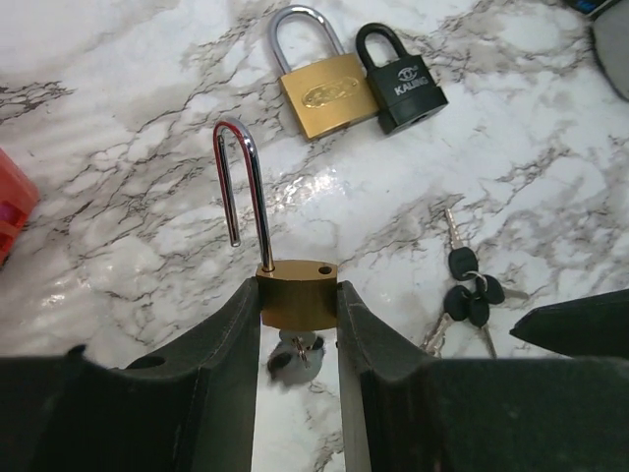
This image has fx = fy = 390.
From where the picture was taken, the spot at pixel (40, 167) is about 239 mm away.
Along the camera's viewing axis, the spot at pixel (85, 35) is 254 mm out.
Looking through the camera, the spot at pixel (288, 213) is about 287 mm away.
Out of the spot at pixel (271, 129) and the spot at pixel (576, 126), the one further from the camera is the spot at pixel (576, 126).
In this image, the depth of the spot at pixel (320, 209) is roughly 295 mm.
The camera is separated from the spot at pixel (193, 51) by 275 mm.
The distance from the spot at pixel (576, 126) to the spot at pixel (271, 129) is 318 mm.
